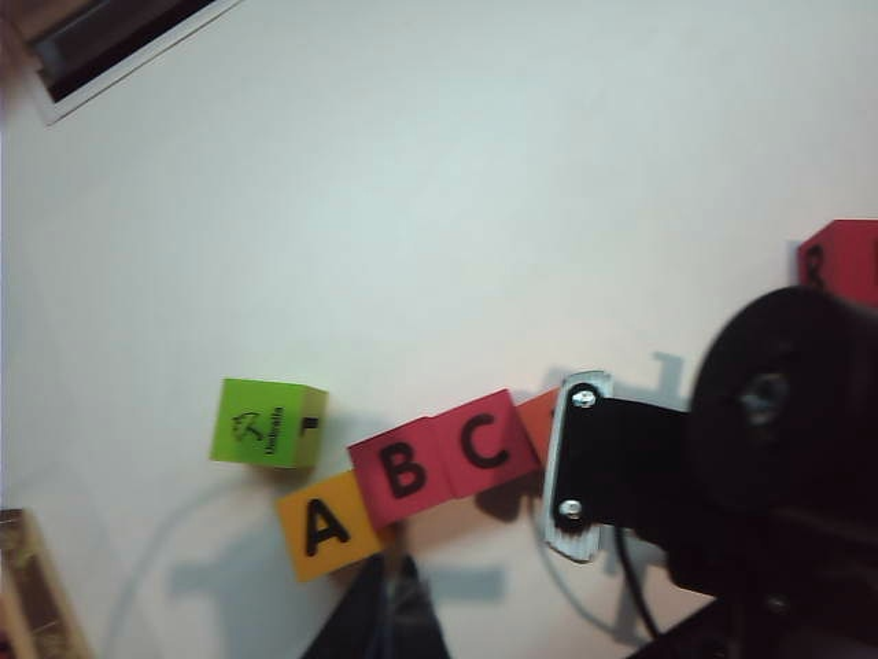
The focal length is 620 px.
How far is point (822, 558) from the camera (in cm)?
22.3
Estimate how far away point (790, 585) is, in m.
0.232
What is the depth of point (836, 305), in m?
0.156
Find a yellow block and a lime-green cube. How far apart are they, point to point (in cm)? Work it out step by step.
Yellow block: pixel (331, 534), depth ≈ 36.0 cm
Lime-green cube: pixel (269, 422), depth ≈ 37.7 cm
Difference in the image plane ≈ 7.4 cm
Depth difference = 37.7 - 36.0 = 1.7 cm
Straight-line distance = √(difference in the image plane² + depth difference²) = √(7.4² + 1.7²) = 7.6 cm
